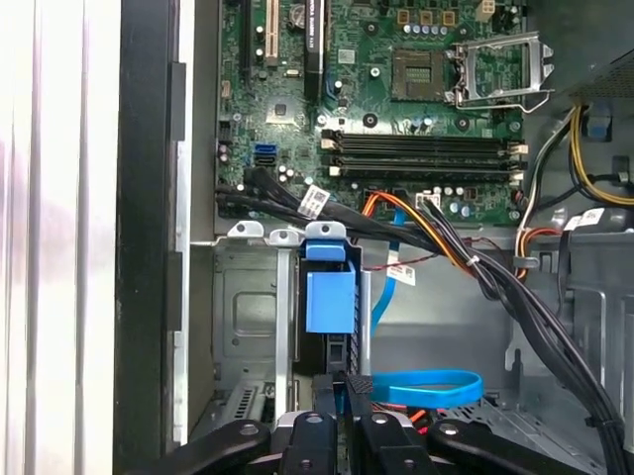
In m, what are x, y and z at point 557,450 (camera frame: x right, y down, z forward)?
(0.156, 0.134, 0.250)

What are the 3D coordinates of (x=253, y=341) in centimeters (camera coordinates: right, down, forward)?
(-5.1, 8.1, 32.4)

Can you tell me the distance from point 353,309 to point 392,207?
137mm

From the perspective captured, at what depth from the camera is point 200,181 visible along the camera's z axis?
0.812ft

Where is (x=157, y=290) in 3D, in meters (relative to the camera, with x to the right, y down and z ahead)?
(-0.061, 0.018, 0.151)

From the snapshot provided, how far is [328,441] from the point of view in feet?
0.338

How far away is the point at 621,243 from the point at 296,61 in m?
0.254

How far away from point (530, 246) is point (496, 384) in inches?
4.88

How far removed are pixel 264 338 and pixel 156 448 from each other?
0.175 metres

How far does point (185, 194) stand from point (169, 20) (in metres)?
0.069

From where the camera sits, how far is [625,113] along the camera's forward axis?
0.326 metres

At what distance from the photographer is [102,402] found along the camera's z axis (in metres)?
0.320

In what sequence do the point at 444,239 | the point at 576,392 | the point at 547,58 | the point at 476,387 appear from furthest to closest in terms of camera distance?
1. the point at 547,58
2. the point at 444,239
3. the point at 576,392
4. the point at 476,387

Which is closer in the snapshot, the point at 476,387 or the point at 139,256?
the point at 139,256

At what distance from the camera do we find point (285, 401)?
0.563ft

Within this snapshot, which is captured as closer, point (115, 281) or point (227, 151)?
point (115, 281)

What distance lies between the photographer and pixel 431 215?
27.5cm

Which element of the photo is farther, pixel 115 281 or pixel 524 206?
pixel 524 206

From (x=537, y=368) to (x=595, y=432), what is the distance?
0.047 metres

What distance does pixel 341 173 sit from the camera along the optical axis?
0.297 m

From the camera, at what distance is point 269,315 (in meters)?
0.326

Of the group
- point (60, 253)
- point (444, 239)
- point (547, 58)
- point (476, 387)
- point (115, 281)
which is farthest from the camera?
point (60, 253)

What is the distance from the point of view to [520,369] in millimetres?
280
